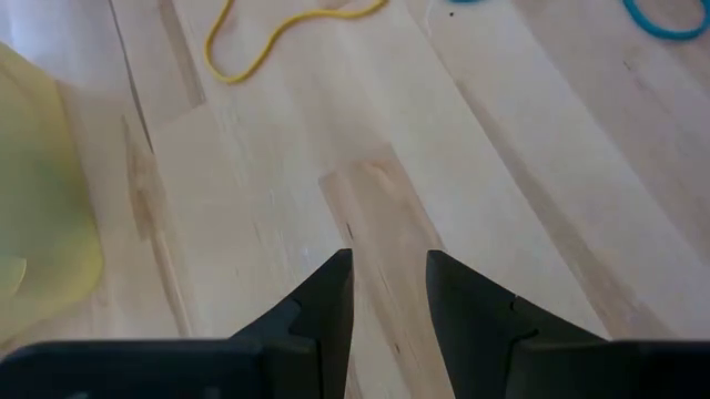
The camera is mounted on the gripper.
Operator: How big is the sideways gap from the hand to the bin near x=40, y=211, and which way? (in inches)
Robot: left 6.9 in
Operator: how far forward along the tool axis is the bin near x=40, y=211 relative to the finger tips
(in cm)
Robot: about 7.5 cm
